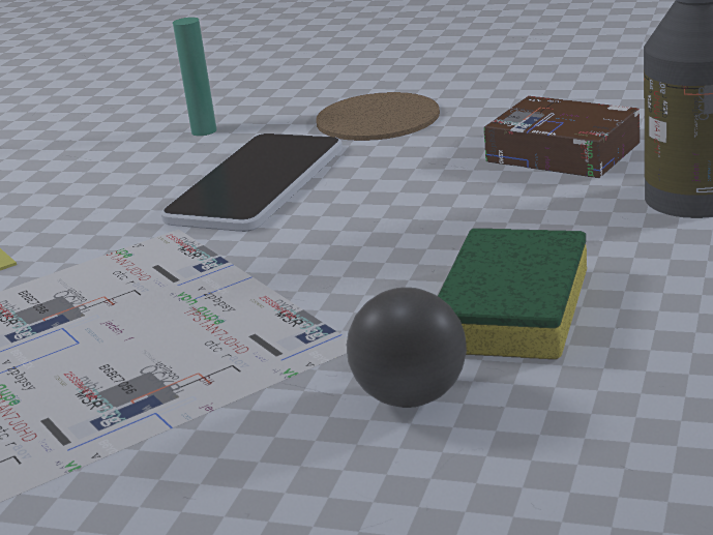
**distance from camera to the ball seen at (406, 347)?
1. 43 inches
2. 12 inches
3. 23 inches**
3. 23 inches

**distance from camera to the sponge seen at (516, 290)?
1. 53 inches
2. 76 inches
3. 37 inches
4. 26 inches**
4. 26 inches

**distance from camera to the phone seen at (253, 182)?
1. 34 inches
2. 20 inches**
1. 34 inches

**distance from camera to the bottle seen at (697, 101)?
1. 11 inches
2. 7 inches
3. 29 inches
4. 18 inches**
3. 29 inches

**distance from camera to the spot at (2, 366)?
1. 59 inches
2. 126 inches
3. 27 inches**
3. 27 inches

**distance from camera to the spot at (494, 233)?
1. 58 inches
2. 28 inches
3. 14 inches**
2. 28 inches

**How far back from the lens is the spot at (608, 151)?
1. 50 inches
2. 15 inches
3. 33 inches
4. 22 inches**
3. 33 inches

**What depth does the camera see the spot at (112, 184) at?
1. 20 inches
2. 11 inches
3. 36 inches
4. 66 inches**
3. 36 inches

